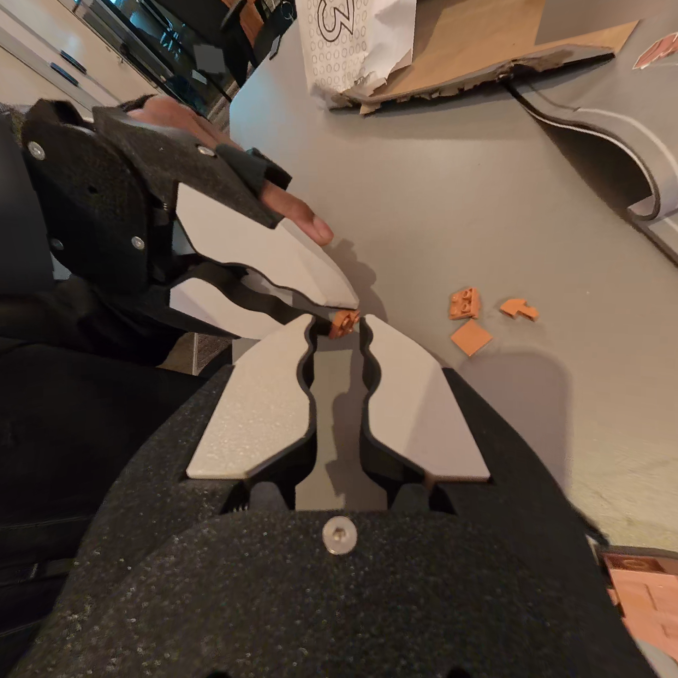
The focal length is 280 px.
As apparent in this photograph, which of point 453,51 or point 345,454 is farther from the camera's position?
point 453,51

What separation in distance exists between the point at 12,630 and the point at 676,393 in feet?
1.126

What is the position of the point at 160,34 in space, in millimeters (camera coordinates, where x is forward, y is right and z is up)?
(2968, -1859, 3182)

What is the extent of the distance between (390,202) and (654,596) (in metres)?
0.243

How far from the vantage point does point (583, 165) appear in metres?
0.153

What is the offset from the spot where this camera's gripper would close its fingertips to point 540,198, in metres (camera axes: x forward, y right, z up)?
(0.017, 0.114, 0.070)

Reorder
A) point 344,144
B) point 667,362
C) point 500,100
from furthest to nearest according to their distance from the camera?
point 344,144, point 500,100, point 667,362

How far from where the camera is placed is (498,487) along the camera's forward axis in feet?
0.202

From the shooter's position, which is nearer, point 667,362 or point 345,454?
point 667,362

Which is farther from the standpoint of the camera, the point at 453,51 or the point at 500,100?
the point at 453,51

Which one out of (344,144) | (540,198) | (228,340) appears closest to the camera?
(540,198)

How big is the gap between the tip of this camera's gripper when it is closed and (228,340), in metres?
1.633

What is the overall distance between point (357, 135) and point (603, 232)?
0.768 feet

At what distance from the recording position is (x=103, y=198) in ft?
0.382

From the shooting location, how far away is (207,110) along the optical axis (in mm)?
3192

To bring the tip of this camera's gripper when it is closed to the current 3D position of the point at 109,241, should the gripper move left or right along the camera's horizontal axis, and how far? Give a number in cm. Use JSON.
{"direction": "left", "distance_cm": 10.3}

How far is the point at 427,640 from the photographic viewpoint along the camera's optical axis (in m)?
0.039

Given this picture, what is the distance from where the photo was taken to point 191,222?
12.2cm

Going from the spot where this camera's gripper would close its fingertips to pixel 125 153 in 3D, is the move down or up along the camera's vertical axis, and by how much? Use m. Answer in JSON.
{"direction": "up", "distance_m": 0.061}

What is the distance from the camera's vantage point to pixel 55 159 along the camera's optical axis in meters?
0.109

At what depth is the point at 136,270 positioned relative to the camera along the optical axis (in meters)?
0.136

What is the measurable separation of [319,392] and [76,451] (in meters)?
0.194

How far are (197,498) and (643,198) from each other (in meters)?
0.212

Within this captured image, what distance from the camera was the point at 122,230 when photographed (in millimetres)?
124

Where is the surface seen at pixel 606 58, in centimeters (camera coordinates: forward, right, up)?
(15.7, 14.7, 15.5)

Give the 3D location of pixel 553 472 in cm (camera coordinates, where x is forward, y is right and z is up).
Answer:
(12.4, 9.3, -5.8)

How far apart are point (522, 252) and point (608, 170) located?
0.054 meters
